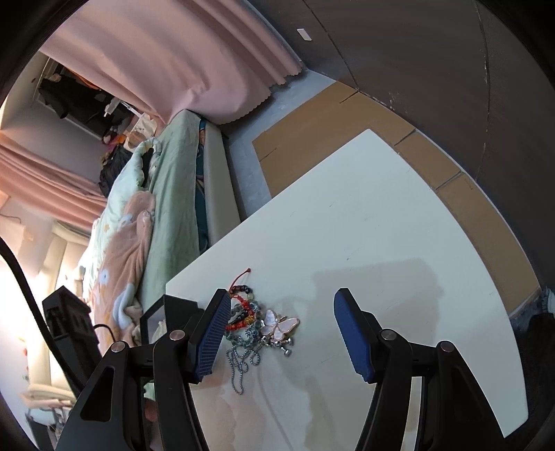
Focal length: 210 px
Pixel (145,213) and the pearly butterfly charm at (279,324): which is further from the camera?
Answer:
Pixel (145,213)
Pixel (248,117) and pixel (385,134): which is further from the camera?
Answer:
Pixel (248,117)
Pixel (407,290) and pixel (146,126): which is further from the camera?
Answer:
Pixel (146,126)
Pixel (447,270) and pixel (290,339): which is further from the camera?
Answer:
Pixel (290,339)
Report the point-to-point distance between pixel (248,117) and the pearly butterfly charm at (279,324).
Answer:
1.595 m
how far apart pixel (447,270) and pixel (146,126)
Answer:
1.850 m
